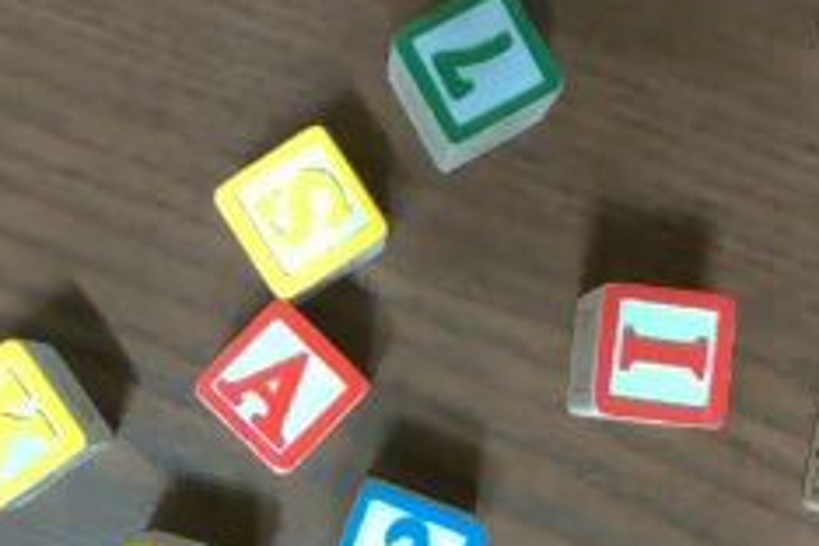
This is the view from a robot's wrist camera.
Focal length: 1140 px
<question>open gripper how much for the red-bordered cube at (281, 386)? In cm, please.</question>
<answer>About 2.9 cm, judging by the image.</answer>
